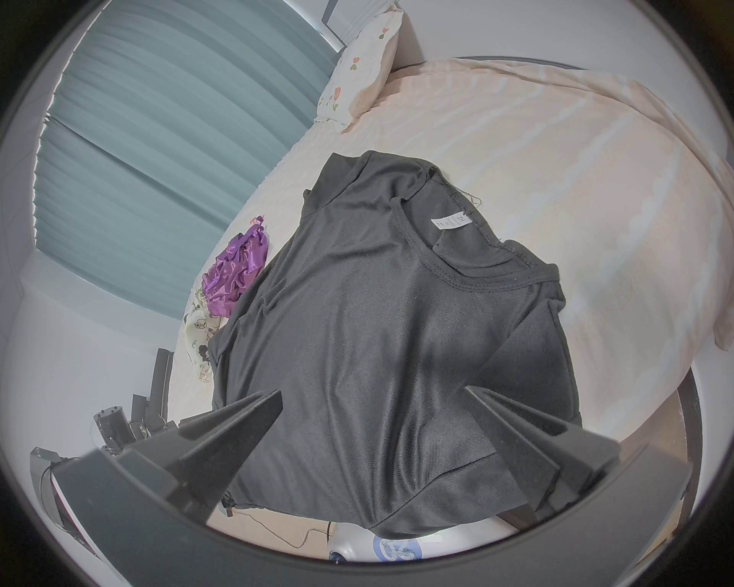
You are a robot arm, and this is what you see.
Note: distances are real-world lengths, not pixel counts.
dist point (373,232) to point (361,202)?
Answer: 3.0 inches.
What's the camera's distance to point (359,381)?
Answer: 6.6 inches.
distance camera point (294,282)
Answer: 11.7 inches.
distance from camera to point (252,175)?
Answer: 51.2 inches.
